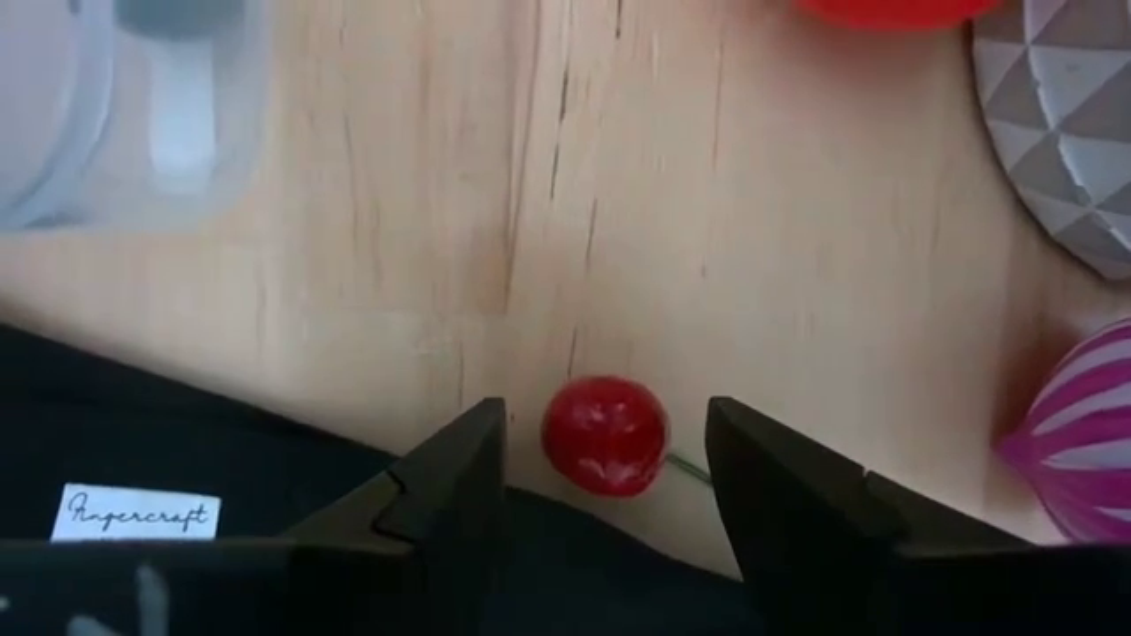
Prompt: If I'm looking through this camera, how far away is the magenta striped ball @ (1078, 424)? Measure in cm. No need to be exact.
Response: The magenta striped ball @ (1078, 424) sits about 10 centimetres away.

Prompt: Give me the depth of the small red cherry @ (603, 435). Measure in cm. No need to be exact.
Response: Depth: 11 centimetres.

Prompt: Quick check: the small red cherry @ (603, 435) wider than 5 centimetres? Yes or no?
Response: No

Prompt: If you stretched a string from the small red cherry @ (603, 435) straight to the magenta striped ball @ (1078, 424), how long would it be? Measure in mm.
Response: approx 87 millimetres

